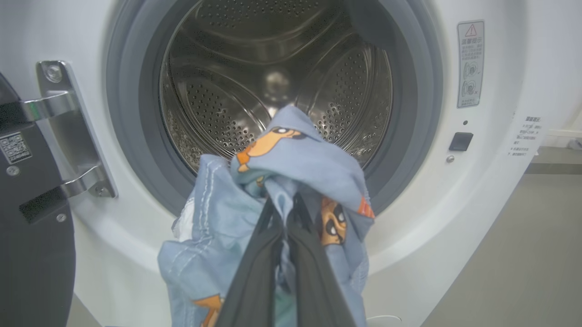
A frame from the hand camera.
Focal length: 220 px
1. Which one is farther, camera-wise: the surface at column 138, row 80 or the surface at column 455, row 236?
surface at column 455, row 236
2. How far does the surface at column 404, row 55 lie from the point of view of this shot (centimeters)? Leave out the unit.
19.6
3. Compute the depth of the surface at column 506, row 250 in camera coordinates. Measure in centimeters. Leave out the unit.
67.6
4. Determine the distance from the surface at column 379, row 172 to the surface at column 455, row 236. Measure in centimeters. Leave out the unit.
14.3
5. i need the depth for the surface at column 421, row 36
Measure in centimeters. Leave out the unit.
18.2
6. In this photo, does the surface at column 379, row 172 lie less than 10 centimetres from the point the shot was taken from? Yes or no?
no
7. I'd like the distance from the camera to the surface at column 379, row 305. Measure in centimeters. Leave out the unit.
36.2
